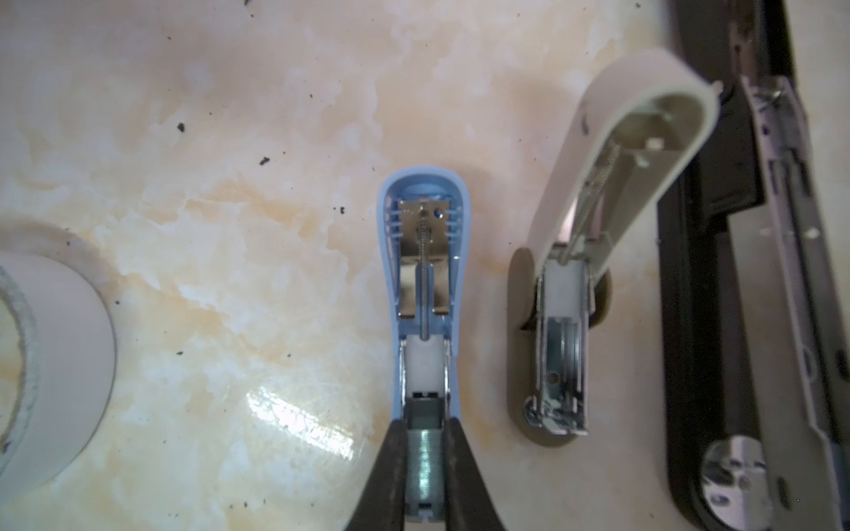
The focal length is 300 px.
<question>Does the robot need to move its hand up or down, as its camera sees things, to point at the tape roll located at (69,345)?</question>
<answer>Up.</answer>
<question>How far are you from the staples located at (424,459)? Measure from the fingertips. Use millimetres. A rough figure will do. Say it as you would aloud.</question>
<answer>Seven millimetres.</answer>
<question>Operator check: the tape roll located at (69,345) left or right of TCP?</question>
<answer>Left.</answer>
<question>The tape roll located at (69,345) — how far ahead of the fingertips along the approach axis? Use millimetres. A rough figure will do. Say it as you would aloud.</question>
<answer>Twenty-two millimetres.</answer>
